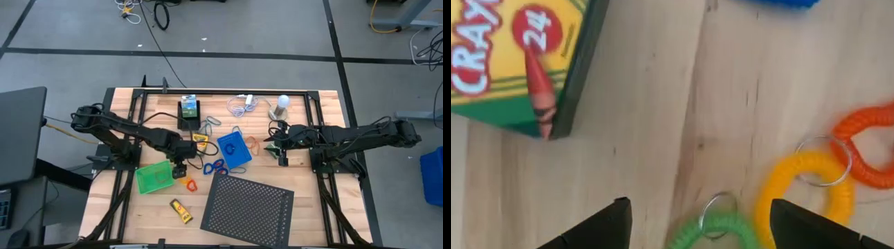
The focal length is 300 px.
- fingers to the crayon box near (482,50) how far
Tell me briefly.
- Around 9.2 cm to the crayon box near (482,50).
